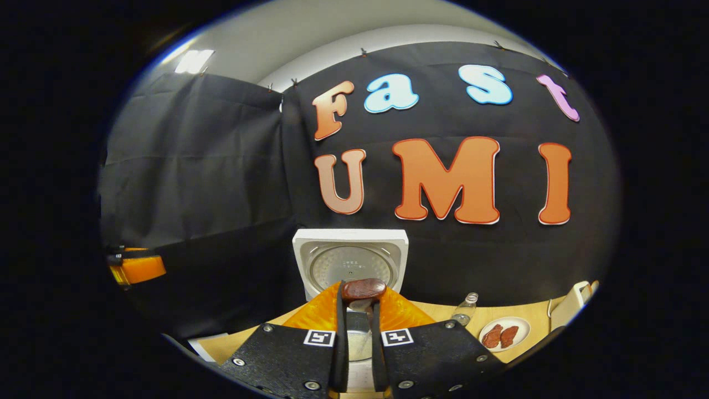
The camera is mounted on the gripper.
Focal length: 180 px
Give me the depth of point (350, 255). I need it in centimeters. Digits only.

34.1

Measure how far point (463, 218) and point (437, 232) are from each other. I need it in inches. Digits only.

4.2

